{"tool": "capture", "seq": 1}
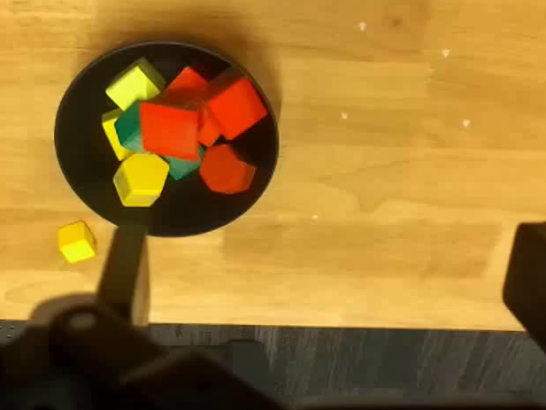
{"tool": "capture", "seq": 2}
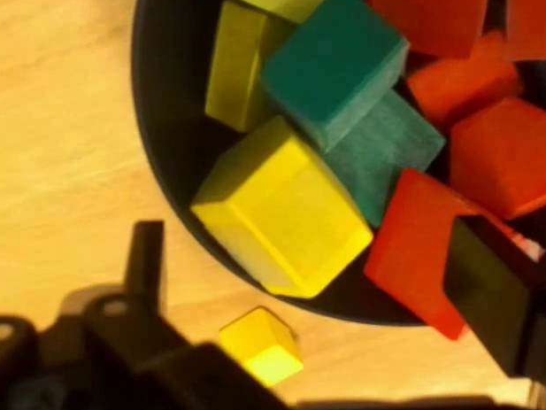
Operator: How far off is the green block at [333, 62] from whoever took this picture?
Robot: 19 cm.
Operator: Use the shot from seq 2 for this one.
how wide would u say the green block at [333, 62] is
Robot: 4 cm.
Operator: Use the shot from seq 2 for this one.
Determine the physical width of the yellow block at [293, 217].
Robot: 5 cm.
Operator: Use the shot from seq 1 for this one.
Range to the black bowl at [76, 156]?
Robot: 52 cm.
